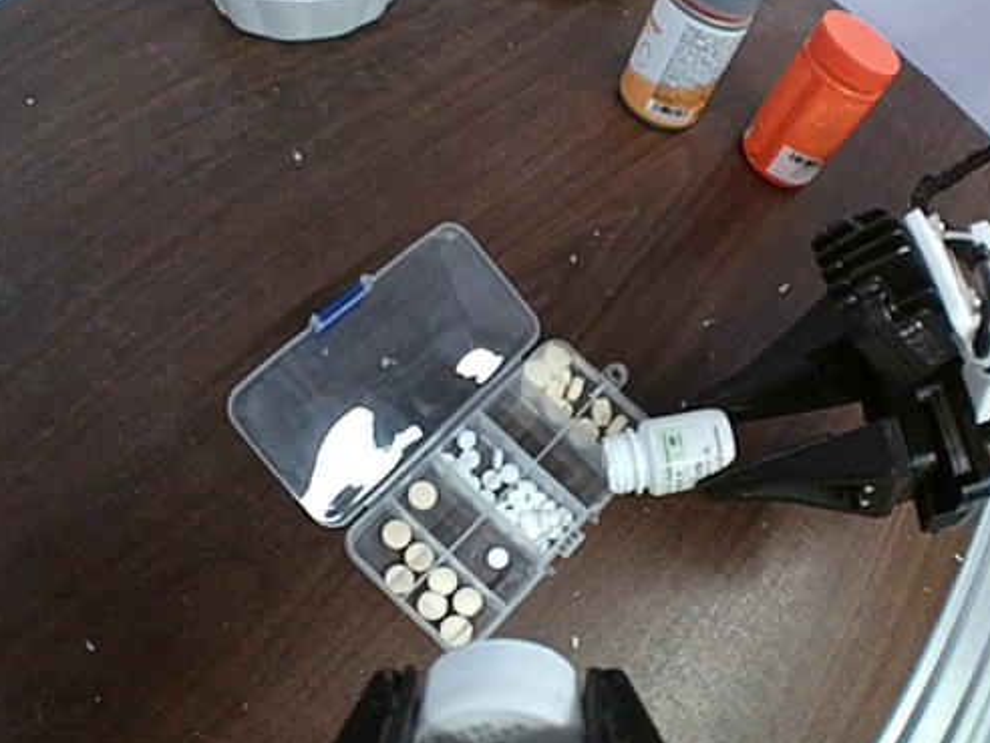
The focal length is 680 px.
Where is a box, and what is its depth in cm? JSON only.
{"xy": [425, 367], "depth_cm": 27.9}
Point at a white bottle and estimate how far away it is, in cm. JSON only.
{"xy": [671, 454], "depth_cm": 23.7}
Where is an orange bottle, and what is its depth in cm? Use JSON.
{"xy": [846, 65], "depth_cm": 30.2}
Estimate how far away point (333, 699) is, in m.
0.230
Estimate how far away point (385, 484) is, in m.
0.263
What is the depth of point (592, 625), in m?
0.260
